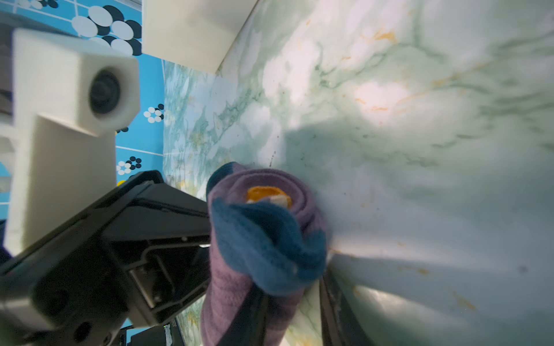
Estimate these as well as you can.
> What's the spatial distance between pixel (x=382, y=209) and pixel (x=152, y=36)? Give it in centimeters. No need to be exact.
roughly 22cm
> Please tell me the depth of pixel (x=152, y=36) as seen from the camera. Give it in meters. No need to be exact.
roughly 0.17m
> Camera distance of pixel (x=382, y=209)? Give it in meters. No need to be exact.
roughly 0.08m
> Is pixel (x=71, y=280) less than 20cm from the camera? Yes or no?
yes
